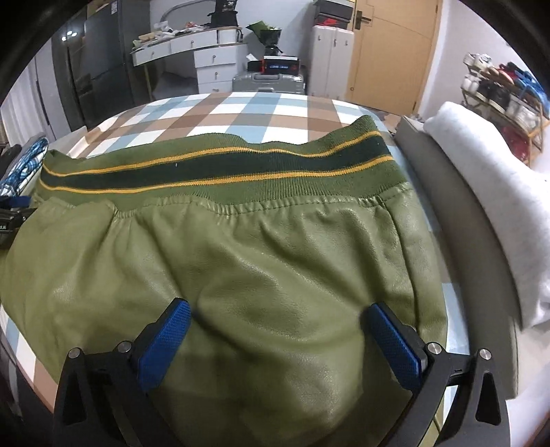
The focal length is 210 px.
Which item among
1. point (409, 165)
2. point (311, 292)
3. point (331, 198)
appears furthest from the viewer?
point (409, 165)

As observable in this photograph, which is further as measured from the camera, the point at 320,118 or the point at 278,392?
the point at 320,118

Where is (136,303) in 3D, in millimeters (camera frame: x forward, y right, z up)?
(112, -93, -44)

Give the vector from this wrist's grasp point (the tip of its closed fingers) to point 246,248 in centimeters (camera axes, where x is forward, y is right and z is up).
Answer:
(0.1, -2.1, 2.9)

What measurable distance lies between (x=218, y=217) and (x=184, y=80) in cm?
205.4

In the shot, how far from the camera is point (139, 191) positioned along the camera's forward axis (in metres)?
0.169

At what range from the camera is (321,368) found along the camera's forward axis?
0.090 m

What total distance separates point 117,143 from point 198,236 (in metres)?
0.365

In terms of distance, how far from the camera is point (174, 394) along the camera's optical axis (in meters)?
0.084

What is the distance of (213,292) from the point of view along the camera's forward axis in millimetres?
118

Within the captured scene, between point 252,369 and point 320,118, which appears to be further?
point 320,118

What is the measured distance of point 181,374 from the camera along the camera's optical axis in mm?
93

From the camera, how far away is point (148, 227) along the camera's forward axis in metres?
0.142

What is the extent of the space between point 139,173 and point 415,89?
97.09 inches

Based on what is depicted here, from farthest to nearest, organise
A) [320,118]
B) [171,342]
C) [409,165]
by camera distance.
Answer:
[320,118] → [409,165] → [171,342]

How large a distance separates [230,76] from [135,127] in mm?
1351

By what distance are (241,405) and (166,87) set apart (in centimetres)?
220.2

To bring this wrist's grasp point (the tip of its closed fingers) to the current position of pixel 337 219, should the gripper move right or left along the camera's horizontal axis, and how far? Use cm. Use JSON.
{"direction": "right", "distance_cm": 3.7}

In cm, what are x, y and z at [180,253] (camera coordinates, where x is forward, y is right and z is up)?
(13.0, -6.5, -1.1)

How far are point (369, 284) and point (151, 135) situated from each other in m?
0.405

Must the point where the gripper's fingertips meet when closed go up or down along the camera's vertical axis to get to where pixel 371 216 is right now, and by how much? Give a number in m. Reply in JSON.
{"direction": "up", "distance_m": 0.050}

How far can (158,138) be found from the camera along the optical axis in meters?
0.297

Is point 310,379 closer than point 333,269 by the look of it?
Yes

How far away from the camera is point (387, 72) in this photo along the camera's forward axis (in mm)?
1397

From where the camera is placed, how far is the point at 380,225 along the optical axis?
5.25 inches

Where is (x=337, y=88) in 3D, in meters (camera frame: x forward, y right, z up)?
(1.260, 0.430, 1.096)

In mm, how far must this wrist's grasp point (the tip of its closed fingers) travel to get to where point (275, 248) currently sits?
30
